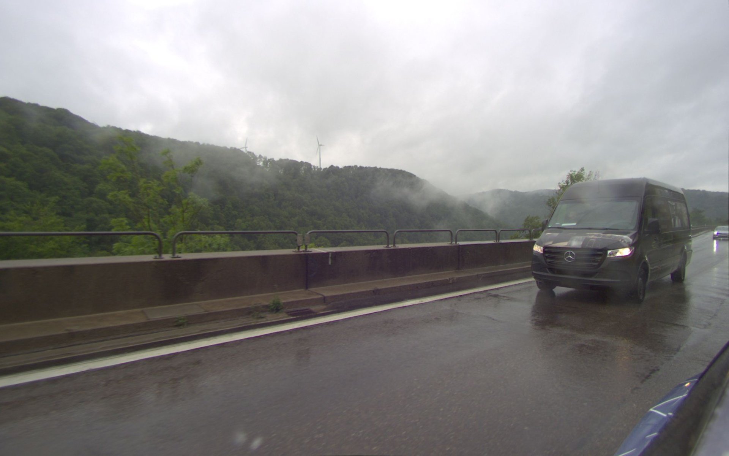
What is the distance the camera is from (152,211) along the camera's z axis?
10.9 metres

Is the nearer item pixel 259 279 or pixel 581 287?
pixel 259 279

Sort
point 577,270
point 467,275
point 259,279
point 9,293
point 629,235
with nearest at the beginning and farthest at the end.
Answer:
1. point 9,293
2. point 259,279
3. point 629,235
4. point 577,270
5. point 467,275

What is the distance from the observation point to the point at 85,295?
203 inches

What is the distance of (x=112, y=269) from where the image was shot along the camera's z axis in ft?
17.6

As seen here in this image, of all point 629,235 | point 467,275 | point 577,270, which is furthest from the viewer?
point 467,275

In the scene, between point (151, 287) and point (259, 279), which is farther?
point (259, 279)

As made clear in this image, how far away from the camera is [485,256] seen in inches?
452

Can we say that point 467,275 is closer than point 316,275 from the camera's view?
No

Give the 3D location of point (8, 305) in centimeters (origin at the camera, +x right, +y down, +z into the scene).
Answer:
(-436, 98, 468)

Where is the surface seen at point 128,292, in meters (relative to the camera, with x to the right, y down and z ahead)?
(-3.35, 0.96, 5.47)

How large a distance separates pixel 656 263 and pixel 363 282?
5.95m

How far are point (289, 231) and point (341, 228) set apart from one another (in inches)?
49.7

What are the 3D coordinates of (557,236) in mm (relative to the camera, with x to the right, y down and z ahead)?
(4194, 252, 8002)

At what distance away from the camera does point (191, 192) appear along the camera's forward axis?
10292 mm

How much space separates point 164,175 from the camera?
10281 millimetres

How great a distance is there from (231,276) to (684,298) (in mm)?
8794

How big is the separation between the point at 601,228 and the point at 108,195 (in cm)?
1169

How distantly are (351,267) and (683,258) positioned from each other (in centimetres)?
863

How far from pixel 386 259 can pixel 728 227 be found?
53982 mm

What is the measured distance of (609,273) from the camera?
7.12m

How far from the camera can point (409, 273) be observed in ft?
30.6

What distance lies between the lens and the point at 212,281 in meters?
6.27
